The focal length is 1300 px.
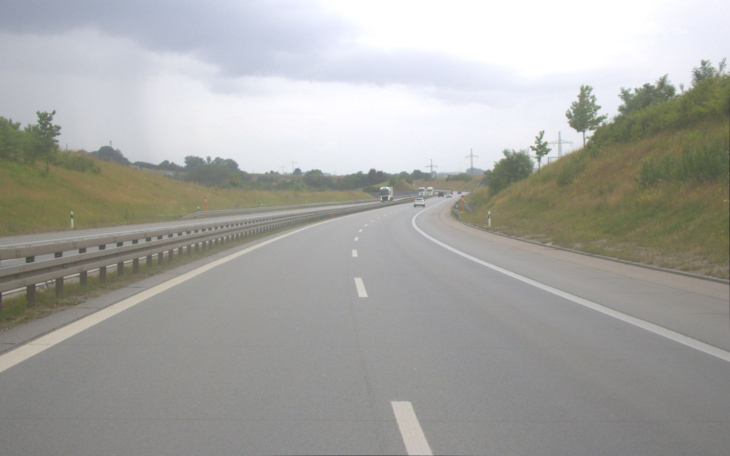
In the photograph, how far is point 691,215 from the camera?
4369 cm

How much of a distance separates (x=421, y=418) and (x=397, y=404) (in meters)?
0.60

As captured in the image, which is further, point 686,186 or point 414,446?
point 686,186

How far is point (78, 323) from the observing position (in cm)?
1625

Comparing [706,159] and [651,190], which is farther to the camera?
[651,190]

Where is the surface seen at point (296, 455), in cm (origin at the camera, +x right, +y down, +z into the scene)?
(-40, 140, 791)

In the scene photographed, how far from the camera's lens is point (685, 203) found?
47.2m

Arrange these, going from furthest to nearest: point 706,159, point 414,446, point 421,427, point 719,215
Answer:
point 706,159
point 719,215
point 421,427
point 414,446

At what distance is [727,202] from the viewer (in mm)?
42127

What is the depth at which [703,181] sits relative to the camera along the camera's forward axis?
4892 cm

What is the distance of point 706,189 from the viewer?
4733 centimetres

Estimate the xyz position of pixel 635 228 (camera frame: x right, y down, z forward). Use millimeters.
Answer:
(10068, 200, 47986)

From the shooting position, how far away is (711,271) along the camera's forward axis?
1179 inches

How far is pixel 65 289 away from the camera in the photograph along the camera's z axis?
2213 cm

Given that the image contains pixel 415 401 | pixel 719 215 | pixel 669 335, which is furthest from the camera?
pixel 719 215

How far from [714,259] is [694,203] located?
43.0 ft

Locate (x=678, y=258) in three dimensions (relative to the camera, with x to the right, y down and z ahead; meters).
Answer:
(8.47, 0.95, 34.96)

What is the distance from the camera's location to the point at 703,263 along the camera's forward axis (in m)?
32.3

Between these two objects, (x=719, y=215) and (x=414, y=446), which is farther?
(x=719, y=215)

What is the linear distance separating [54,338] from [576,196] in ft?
217

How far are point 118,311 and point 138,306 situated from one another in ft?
2.32

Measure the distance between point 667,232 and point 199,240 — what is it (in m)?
15.8

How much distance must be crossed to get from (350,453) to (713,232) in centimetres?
3125
